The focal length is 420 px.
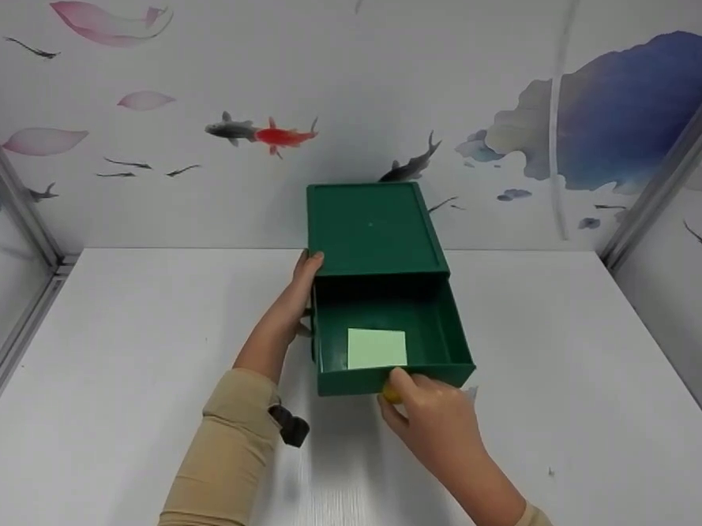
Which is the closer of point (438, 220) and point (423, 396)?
point (423, 396)

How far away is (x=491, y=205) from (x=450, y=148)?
16.3 cm

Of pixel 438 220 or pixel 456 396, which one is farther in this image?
pixel 438 220

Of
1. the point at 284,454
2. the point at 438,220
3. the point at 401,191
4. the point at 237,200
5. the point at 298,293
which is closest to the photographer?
the point at 298,293

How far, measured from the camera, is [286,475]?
57.6 cm

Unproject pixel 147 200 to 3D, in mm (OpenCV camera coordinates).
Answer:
(-393, -121, 792)

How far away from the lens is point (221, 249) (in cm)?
87.6

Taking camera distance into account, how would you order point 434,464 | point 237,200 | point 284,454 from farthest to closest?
point 237,200 > point 284,454 > point 434,464

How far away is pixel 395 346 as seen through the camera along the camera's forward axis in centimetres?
55.1

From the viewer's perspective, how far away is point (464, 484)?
1.332 feet

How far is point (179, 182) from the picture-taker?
76.8 cm

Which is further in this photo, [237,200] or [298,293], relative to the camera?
[237,200]

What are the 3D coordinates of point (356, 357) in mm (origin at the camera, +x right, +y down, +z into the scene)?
(7, 121, 538)

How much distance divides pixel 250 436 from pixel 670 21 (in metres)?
0.810

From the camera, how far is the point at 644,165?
80.6 cm

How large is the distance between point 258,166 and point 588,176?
620 millimetres

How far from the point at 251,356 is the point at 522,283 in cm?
58.9

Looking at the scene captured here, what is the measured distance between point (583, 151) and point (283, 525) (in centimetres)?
78.2

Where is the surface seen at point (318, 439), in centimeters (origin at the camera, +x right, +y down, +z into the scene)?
(-4.8, 25.9, 61.1)

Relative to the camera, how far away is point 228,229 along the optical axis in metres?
0.825

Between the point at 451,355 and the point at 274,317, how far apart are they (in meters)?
0.239

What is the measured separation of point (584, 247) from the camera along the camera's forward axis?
0.939m

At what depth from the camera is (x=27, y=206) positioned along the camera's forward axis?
0.755m
